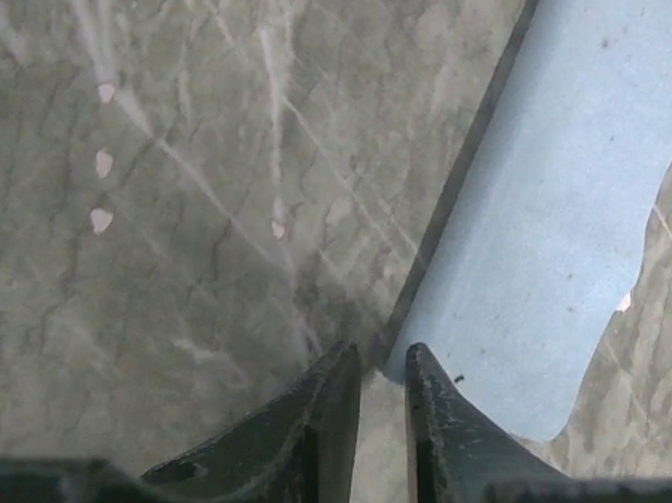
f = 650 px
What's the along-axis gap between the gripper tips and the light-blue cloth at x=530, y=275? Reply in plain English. Roughly 3.0 cm.
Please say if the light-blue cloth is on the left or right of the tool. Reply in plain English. Easy: right.
